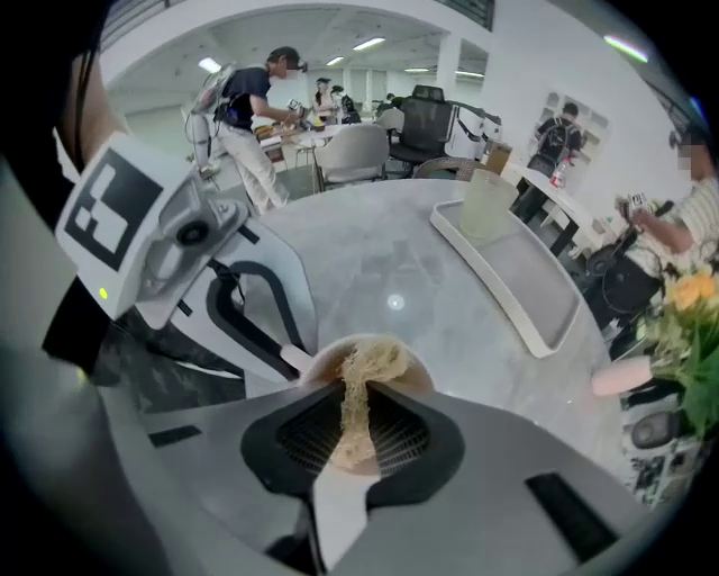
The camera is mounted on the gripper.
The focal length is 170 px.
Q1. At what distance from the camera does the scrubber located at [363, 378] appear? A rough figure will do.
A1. 4 in

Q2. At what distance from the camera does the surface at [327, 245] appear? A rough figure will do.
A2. 11 in

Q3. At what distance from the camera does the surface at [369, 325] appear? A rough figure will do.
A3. 8 in

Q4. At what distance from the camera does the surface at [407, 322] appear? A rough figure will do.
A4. 8 in

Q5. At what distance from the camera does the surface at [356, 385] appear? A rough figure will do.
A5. 4 in

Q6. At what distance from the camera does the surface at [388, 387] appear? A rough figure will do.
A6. 4 in

